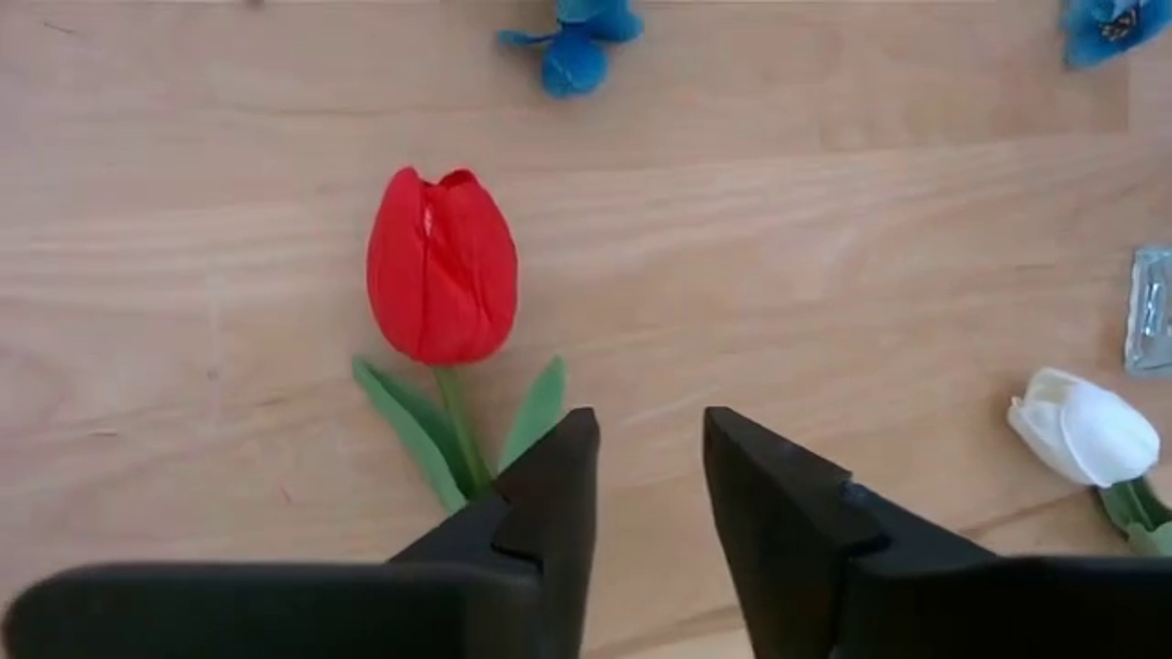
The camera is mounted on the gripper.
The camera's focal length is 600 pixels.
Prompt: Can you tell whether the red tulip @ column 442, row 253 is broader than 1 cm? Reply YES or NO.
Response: YES

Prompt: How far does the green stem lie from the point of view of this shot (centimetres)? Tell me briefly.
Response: Looks like 16.4 cm.

